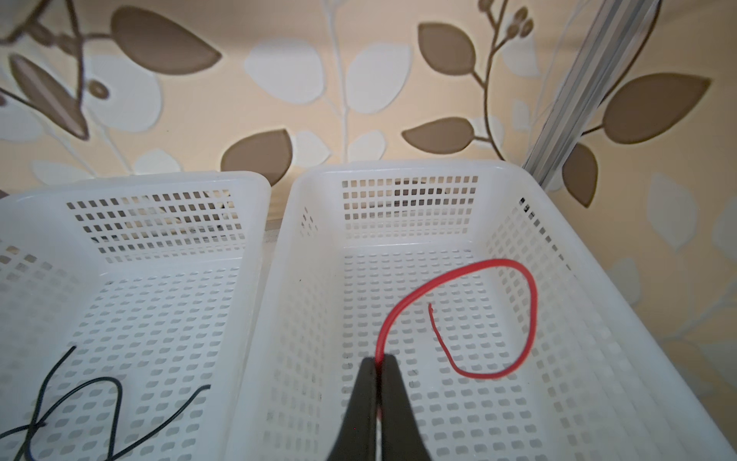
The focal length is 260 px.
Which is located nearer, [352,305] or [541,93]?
[352,305]

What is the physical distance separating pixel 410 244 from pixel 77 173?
0.408m

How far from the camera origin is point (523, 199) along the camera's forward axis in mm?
283

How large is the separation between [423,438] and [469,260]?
18.8cm

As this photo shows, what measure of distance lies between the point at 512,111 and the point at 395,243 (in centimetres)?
24.0

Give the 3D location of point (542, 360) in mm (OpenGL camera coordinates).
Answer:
(152, -118, -238)

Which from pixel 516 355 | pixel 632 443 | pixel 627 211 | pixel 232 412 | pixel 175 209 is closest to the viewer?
pixel 232 412

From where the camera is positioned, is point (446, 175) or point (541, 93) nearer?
point (446, 175)

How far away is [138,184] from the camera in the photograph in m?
0.269

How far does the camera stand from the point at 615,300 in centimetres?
19.1

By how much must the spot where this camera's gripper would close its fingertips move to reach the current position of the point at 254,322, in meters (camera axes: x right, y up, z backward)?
(-0.090, -0.018, -0.095)

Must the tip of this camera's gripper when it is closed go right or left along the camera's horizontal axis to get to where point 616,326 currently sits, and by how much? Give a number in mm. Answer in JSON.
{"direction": "right", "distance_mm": 172}

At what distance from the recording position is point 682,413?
0.149 metres

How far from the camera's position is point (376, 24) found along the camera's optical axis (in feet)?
0.867

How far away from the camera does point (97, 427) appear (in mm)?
218

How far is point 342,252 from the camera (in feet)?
1.100

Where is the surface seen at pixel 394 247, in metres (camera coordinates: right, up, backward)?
(0.022, -0.029, -0.343)

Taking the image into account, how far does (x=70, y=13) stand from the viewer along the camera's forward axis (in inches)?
8.58

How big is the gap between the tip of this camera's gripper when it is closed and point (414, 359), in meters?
0.184

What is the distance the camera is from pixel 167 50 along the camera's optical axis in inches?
9.69

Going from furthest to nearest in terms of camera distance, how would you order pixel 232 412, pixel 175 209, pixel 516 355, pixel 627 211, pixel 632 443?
1. pixel 627 211
2. pixel 175 209
3. pixel 516 355
4. pixel 632 443
5. pixel 232 412

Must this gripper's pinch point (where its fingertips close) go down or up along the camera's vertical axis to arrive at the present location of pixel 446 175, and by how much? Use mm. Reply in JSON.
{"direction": "up", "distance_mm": 104}

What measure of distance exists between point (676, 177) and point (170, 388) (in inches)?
21.49

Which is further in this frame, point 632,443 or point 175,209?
point 175,209

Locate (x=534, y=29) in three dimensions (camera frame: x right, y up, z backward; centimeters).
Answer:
(18.0, 21.0, -29.7)

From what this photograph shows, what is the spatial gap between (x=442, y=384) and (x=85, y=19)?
438 millimetres

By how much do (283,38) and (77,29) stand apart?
0.172 metres
